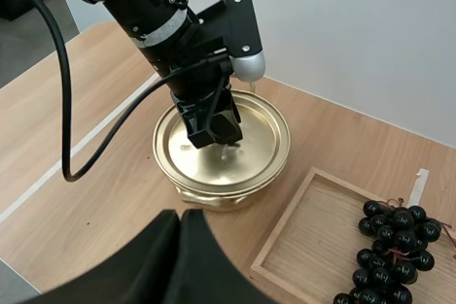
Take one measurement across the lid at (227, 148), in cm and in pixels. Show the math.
Actual size ≈ 16.3 cm
Edge pixels: (160, 167), (289, 132)
Size in the image = √((289 − 160)² + (167 − 132)²) = 134 px
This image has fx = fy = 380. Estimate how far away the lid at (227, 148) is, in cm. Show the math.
Distance = focal length × actual size ÷ size in the image = 380 × 16.3 ÷ 134 = 46.2 cm
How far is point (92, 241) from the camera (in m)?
0.462
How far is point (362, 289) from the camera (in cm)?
37.4
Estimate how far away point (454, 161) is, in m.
0.518
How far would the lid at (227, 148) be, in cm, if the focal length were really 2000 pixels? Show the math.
Distance = focal length × actual size ÷ size in the image = 2000 × 16.3 ÷ 134 = 243.3 cm
